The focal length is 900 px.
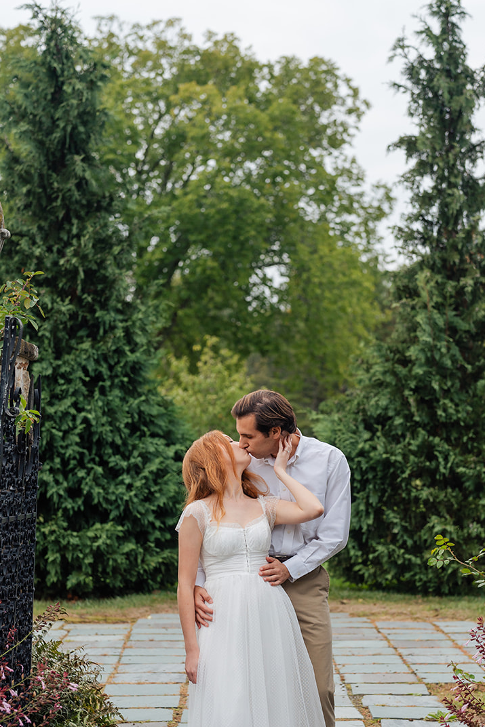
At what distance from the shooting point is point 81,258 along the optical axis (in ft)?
30.9

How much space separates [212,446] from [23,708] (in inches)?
51.0

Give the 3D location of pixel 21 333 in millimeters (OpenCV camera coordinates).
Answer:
(-921, -120, 3803)

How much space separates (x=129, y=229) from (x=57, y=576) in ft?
13.8

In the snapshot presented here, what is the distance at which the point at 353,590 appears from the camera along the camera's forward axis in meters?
9.34

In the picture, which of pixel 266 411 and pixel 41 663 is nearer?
pixel 266 411

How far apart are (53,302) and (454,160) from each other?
14.6 feet

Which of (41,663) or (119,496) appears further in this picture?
(119,496)

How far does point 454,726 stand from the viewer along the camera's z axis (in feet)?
14.7

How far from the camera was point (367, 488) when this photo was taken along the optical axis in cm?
915

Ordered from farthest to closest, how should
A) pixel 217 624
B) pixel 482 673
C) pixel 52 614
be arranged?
pixel 482 673 → pixel 52 614 → pixel 217 624

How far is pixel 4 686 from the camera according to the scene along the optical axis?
338 centimetres

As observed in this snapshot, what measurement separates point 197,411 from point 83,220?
6143 mm

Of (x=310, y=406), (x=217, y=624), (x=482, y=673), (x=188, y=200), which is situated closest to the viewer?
(x=217, y=624)

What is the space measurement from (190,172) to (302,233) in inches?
112

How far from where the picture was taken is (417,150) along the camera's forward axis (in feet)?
31.9

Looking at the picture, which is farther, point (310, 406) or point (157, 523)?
point (310, 406)

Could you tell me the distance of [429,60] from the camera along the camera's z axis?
973 centimetres

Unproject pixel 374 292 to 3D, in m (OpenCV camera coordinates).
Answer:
(3.26, -1.73, 22.19)

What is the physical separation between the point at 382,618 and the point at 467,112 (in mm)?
5321

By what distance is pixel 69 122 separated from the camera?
376 inches

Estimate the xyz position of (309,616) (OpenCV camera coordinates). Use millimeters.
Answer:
(277, 1043, 3641)

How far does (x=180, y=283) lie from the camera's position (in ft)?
67.9
